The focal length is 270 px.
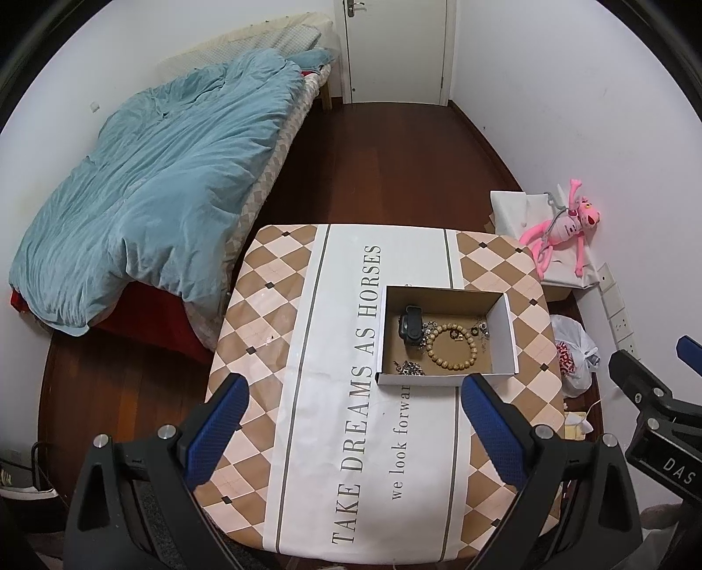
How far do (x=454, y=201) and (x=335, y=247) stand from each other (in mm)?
964

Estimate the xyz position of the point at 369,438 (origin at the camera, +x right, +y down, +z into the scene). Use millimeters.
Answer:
(23, 187, 323)

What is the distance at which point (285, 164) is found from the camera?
1432mm

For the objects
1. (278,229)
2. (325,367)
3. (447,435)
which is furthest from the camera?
(278,229)

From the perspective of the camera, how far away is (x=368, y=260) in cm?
46.8

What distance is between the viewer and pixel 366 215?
45.86 inches

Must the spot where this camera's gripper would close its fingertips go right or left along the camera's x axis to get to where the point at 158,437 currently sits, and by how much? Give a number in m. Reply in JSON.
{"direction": "left", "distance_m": 0.062}

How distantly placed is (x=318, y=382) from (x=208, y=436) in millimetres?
304

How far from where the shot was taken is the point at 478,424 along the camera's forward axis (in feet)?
0.302

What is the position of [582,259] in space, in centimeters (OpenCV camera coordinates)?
(80.5, -13.3, 68.0)

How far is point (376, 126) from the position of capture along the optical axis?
64.56 inches

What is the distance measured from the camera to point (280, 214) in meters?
1.202

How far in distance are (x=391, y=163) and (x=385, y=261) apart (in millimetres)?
1157

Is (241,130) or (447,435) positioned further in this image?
(241,130)

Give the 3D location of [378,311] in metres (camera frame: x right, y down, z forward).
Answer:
(0.041, 0.021, 0.418)

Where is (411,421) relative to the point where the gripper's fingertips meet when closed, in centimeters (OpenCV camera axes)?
(8.0, 13.3, 20.0)

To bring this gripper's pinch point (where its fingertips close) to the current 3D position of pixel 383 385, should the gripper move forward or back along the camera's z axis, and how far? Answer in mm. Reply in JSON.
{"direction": "forward", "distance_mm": 229}

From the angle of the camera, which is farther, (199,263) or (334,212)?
(334,212)

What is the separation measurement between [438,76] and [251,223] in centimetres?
218.5

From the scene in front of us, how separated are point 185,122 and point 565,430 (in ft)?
5.714

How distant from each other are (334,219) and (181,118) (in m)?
0.896

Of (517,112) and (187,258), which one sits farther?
(517,112)

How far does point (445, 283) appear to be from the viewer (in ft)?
1.430

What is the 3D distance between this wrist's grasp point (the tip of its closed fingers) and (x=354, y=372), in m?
0.251

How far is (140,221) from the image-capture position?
13.75 inches

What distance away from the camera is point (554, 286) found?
71.9 centimetres

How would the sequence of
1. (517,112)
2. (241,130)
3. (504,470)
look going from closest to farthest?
(504,470) < (241,130) < (517,112)
